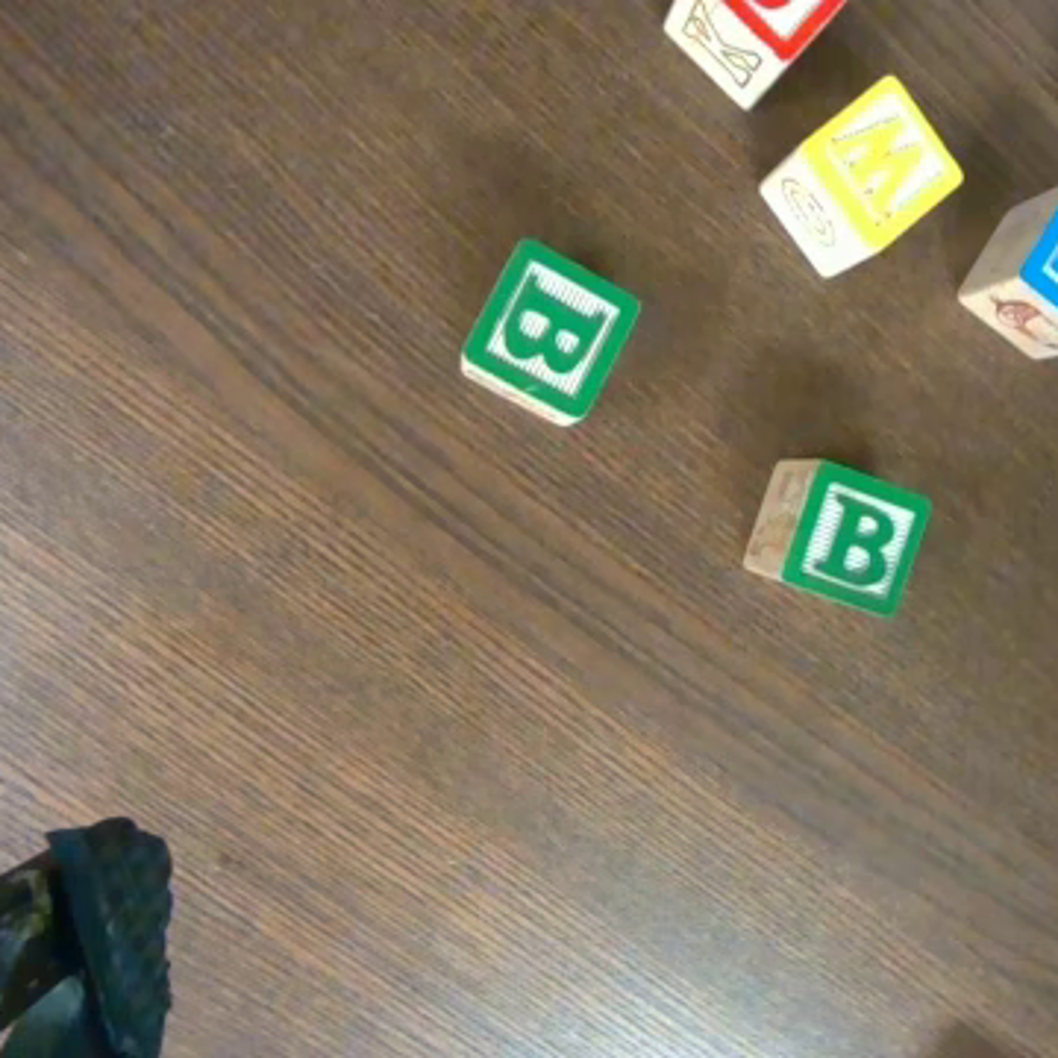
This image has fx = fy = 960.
[request] If the block at (868, 174) were pushed directly toward the centre of the photo, which way would it move in the image, left or right?
[reply] left
[request] Panning which way, left or right, would be a mistake if you want the block at (868, 174) centred in the shot?
[reply] left
